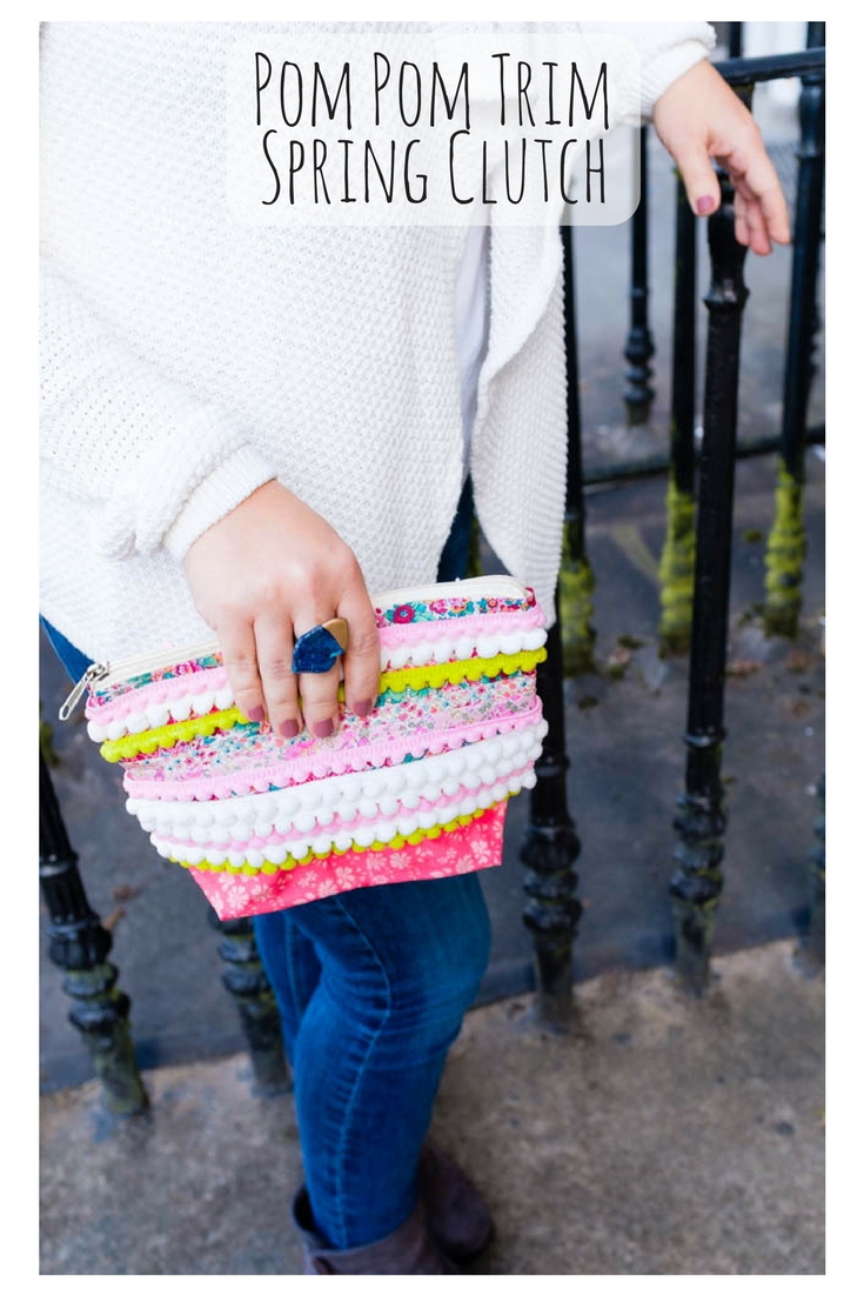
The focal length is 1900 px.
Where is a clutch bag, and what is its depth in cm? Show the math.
Position in the image: (341, 777)
Opposite edges: (127, 805), (538, 708)
Apparent span = sqrt((538 - 127)^2 + (805 - 708)^2) = 422 px
Actual span ≈ 25.2 cm
Distance from the camera = focal length * actual span / apparent span = 1900 * 25.2 / 422 = 113.5 cm
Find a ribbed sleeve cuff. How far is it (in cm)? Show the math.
Position in the image: (218, 496)
Opposite edges: (166, 548), (262, 455)
Apparent span = sqrt((262 - 166)^2 + (548 - 455)^2) = 134 px
Actual span ≈ 7.3 cm
Distance from the camera = focal length * actual span / apparent span = 1900 * 7.3 / 134 = 103.5 cm
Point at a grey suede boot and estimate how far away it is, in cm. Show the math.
Position in the image: (376, 1254)
Opposite edges: (303, 1240), (461, 1270)
Apparent span = sqrt((461 - 303)^2 + (1270 - 1240)^2) = 161 px
Actual span ≈ 11.9 cm
Distance from the camera = focal length * actual span / apparent span = 1900 * 11.9 / 161 = 140.4 cm
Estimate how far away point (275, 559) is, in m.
1.034
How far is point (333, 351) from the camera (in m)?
1.103
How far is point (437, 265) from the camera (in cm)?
115.4
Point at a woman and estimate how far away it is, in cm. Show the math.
Position in the image: (314, 512)
Opposite edges: (268, 31), (377, 1266)
Apparent span = sqrt((377 - 268)^2 + (1266 - 31)^2) = 1240 px
Actual span ≈ 72.8 cm
Distance from the camera = focal length * actual span / apparent span = 1900 * 72.8 / 1240 = 111.5 cm
